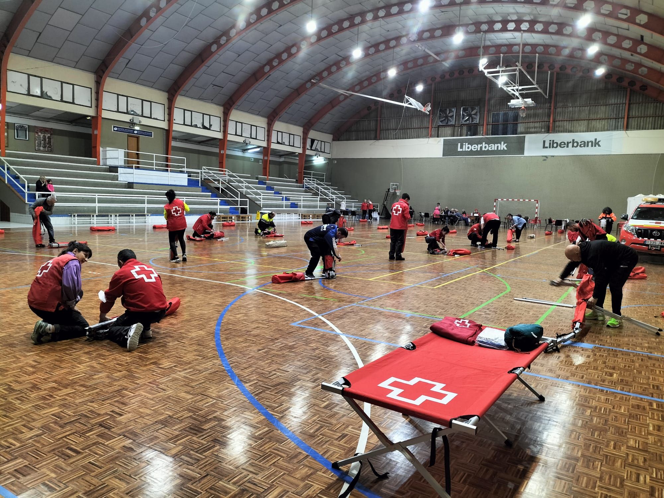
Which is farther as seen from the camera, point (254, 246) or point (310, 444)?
point (254, 246)

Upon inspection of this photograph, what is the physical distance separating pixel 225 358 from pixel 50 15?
23.8 metres

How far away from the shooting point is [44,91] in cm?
2419

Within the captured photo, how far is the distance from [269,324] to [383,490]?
3768 millimetres

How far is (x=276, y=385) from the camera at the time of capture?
14.1ft

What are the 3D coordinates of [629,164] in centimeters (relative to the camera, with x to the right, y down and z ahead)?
(2110, -597, 3225)

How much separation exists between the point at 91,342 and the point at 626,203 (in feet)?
119

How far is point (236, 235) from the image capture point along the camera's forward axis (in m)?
19.8

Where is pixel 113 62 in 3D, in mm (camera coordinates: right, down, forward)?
(-12030, -10261, 25000)

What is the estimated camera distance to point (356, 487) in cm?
281

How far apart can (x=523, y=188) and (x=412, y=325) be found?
110 feet

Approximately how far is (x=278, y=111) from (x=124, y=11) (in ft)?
50.9

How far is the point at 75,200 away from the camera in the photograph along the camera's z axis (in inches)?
892

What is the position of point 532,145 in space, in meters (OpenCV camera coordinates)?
(15.69, -8.07, 35.62)

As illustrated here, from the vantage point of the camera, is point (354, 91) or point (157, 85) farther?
point (354, 91)

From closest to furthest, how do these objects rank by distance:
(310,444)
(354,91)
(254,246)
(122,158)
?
(310,444), (254,246), (122,158), (354,91)

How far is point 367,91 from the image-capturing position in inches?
1558

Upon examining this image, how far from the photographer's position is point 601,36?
2486 cm

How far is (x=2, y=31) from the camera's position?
2153 cm

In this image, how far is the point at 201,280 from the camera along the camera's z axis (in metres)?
9.29

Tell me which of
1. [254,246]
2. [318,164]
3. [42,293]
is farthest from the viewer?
[318,164]

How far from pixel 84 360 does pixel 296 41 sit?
28.0 metres
